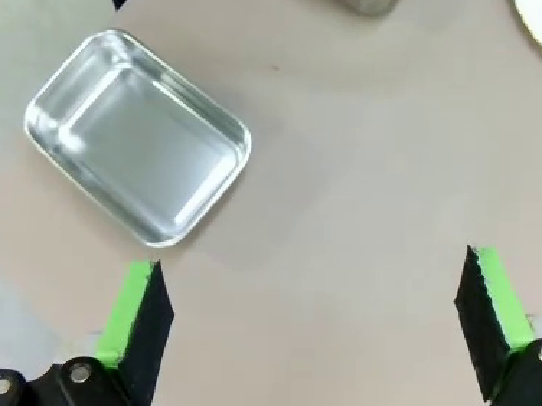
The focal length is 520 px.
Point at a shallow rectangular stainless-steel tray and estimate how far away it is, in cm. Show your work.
Location: (121, 123)
Opposite edges: (60, 68), (214, 201)
Size in the image = √((214 - 60)² + (201 - 68)²) = 203 px
True size ≈ 19.1 cm
Depth = focal length · true size / size in the image = 520 · 19.1 / 203 = 48.9 cm
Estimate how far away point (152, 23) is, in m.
0.53
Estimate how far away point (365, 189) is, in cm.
47.2
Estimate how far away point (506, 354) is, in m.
0.10
